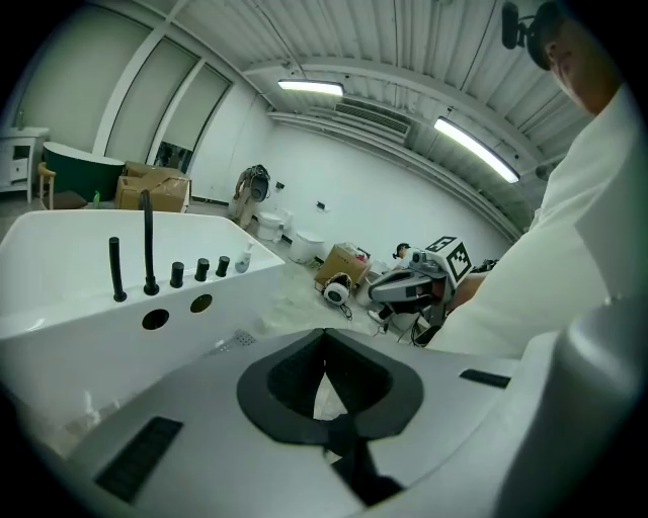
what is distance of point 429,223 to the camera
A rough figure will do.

Depth: 2.4 m.

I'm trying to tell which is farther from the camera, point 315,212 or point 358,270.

Probably point 315,212.

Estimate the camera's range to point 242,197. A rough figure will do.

It's roughly 2.5 m from the lens.

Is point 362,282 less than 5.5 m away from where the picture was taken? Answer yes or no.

yes

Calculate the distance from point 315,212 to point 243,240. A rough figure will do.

That's roughly 2.2 m.

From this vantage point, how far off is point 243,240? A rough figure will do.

1.1 m.

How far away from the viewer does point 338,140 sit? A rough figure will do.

Point 338,140 sits about 2.7 m away.

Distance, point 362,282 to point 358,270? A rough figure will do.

It comes to 0.5 m.

